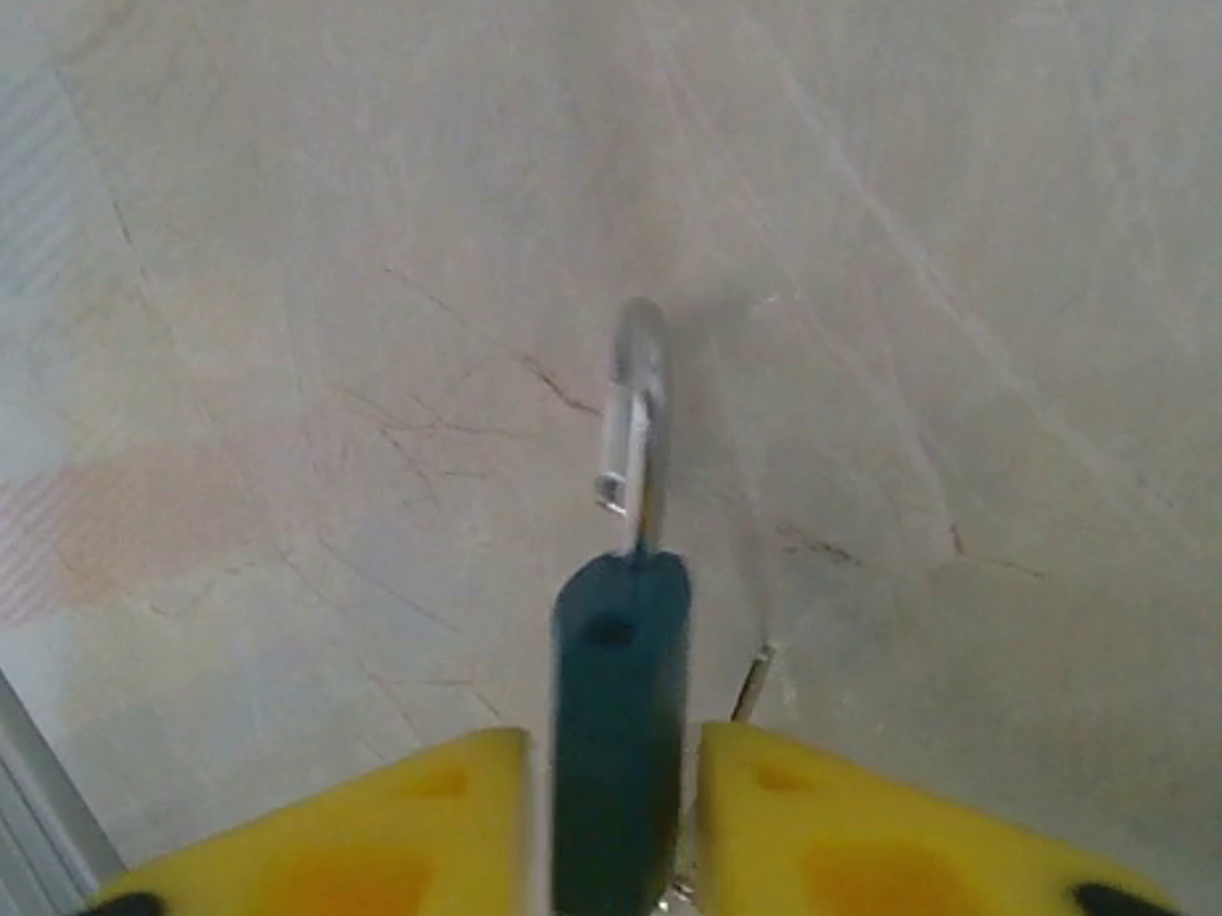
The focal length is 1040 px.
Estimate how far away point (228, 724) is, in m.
0.214
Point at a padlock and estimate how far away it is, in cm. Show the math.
Position in the image: (624, 727)
Edges: (552, 616), (689, 623)
Size in the image = sqrt((689 - 552)^2 + (623 - 616)^2) = 137 px
Actual size: about 1.2 cm
Distance = focal length * actual size / size in the image = 1040 * 1.2 / 137 = 9.1 cm
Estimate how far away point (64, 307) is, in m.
0.227
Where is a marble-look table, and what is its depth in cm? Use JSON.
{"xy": [1080, 149], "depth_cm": 8.3}
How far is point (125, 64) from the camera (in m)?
0.187
